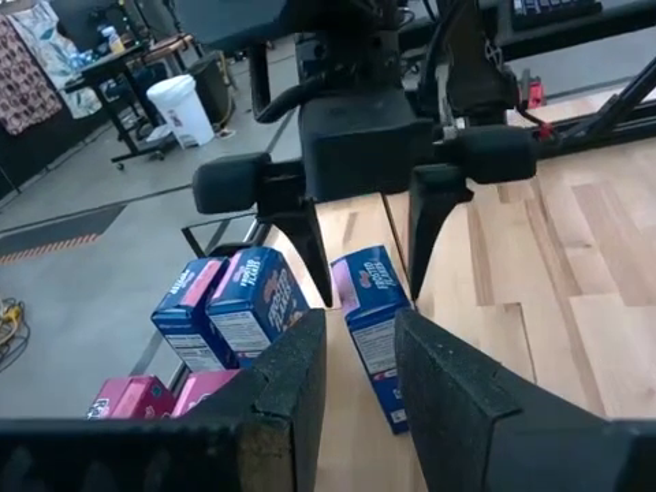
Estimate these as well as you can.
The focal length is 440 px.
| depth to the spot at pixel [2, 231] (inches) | 165.3 |
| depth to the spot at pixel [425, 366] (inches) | 3.2 |
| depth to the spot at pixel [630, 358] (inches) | 14.5 |
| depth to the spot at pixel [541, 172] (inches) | 24.5 |
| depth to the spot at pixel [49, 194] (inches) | 184.4 |
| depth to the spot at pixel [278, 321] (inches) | 13.8 |
